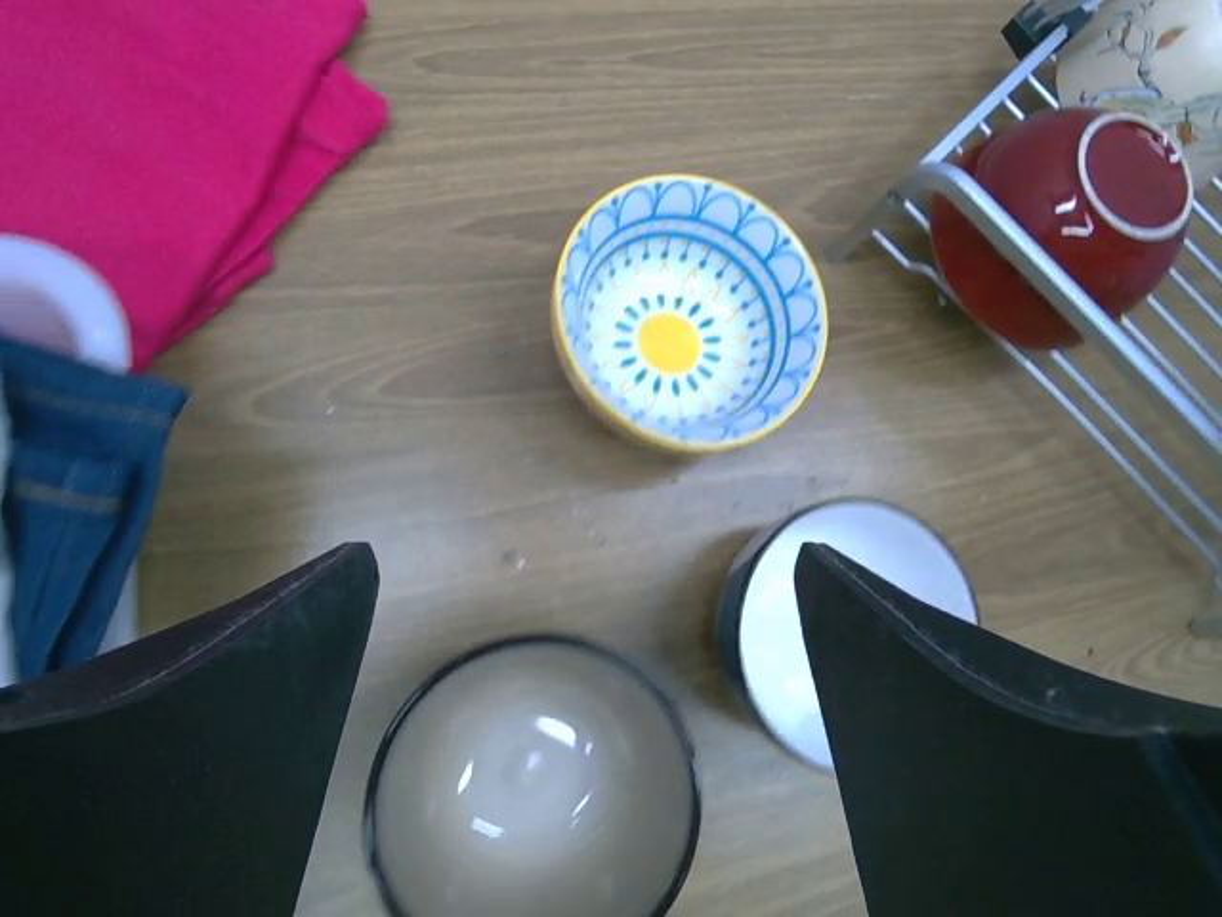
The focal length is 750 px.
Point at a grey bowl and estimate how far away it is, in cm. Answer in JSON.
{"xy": [531, 784], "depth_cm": 33.2}
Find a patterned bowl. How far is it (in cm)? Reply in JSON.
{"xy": [688, 312], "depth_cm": 36.4}
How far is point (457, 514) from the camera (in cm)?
34.8
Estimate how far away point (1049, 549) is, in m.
0.41
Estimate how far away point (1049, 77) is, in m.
0.41
